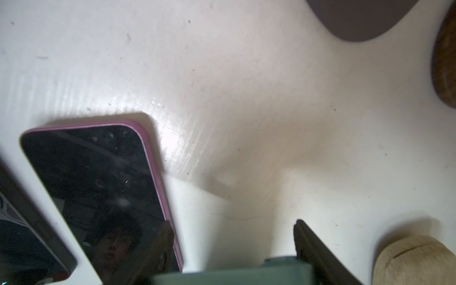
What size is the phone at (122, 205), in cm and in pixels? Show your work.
Actual span: about 8.0 cm
Edges: (75, 124), (149, 251)
Span in pixels = sqrt((149 - 75)^2 + (251 - 124)^2) = 147 px
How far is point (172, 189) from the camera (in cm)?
12.3
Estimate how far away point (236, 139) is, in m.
0.11
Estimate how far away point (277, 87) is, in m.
0.10
